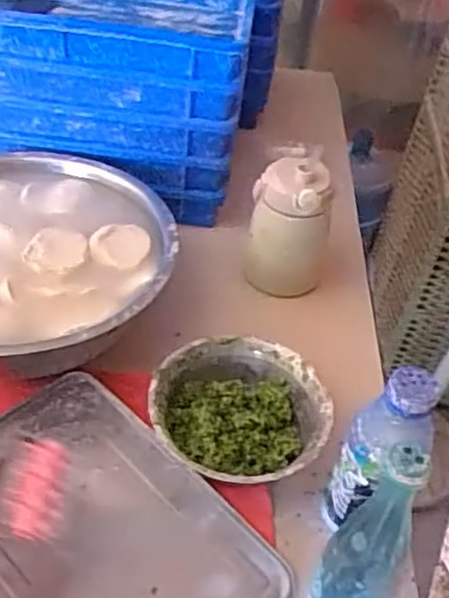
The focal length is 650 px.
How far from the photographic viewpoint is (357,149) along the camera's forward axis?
6.309ft

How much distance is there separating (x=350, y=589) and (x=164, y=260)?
1.365 feet

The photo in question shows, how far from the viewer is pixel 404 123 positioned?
2072mm

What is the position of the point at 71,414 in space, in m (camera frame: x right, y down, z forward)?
(-0.174, 0.130, 0.723)

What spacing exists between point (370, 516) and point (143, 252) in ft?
1.45

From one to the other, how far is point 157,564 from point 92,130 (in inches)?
23.69

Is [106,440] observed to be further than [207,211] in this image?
No

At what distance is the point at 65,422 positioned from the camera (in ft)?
2.34

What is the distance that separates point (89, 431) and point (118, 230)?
0.877ft

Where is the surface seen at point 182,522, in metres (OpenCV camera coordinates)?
(-0.043, 0.226, 0.648)

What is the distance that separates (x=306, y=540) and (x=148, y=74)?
60.9cm

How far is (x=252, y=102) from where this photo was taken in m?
1.20

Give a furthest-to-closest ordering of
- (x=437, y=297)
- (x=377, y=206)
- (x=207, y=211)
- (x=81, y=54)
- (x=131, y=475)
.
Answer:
(x=377, y=206) → (x=437, y=297) → (x=207, y=211) → (x=81, y=54) → (x=131, y=475)

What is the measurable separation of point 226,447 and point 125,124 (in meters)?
0.48

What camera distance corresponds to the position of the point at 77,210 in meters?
0.87

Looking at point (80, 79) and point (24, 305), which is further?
point (80, 79)

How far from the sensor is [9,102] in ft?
3.00

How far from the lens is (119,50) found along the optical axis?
2.783 feet

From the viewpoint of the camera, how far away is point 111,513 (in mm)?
644

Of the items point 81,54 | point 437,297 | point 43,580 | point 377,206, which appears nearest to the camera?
point 43,580

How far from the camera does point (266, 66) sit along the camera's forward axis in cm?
116.2

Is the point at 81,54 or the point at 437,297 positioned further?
the point at 437,297

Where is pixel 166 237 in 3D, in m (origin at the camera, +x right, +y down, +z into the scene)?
(-0.073, -0.077, 0.814)
